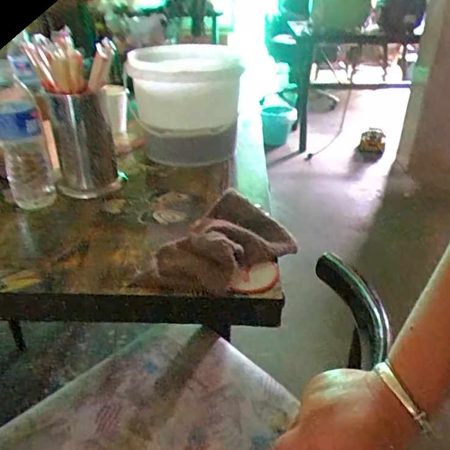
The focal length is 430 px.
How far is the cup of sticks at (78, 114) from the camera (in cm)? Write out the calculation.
Edge pixels: (64, 29), (106, 195)
Real size ≈ 28.9 cm
Size in the image = √((106 - 64)² + (195 - 29)²) = 171 px
Distance from the camera = focal length × real size / size in the image = 430 × 28.9 / 171 = 72.7 cm
